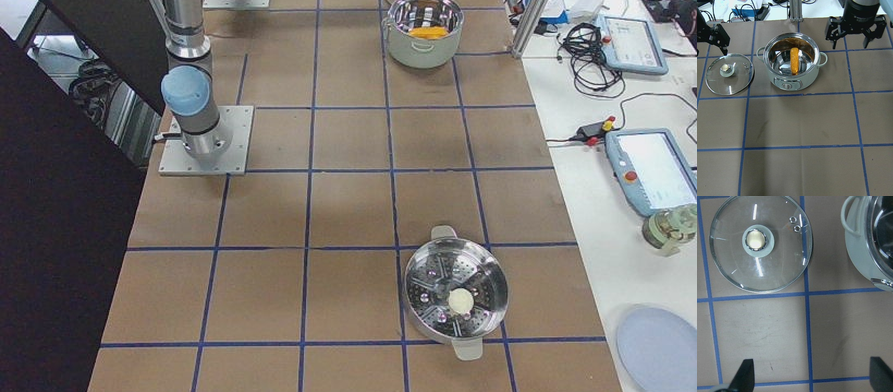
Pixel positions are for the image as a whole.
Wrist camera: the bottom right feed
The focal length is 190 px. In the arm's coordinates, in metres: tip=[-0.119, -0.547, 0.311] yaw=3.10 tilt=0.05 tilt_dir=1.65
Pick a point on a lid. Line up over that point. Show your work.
Lid: at (733, 261)
Spot straight below the gripper: (800, 298)
Gap right in the image: about -0.159 m
Gap up in the image: about 0.092 m
Image right, in the arm's axes = (cos(yaw), sin(yaw)) = (cos(3.10), sin(3.10)) = (-0.999, 0.042)
Image up, in the arm's axes = (-sin(yaw), cos(yaw)) = (-0.042, -0.999)
Move = gap right * image right + gap up * image up = -0.159 * (-0.999, 0.042) + 0.092 * (-0.042, -0.999) = (0.155, -0.099) m
Target = tip + move = (-0.119, -0.547) + (0.155, -0.099) = (0.036, -0.646) m
Distance to move = sqrt(0.155^2 + (-0.099)^2) = 0.184 m
Lined up before the move (within 0.02 m)? 0.184 >= 0.02, so no
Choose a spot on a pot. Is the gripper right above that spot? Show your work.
Pot: at (859, 249)
Spot straight below the gripper: (800, 298)
Gap right in the image: about 0.110 m
Gap up in the image: about 0.111 m
Image right, in the arm's axes = (cos(yaw), sin(yaw)) = (cos(3.10), sin(3.10)) = (-0.999, 0.042)
Image up, in the arm's axes = (-sin(yaw), cos(yaw)) = (-0.042, -0.999)
Move = gap right * image right + gap up * image up = 0.110 * (-0.999, 0.042) + 0.111 * (-0.042, -0.999) = (-0.115, -0.106) m
Target = tip + move = (-0.119, -0.547) + (-0.115, -0.106) = (-0.234, -0.653) m
Distance to move = sqrt((-0.115)^2 + (-0.106)^2) = 0.156 m
Lined up (within 0.02 m)? 0.156 >= 0.02, so no
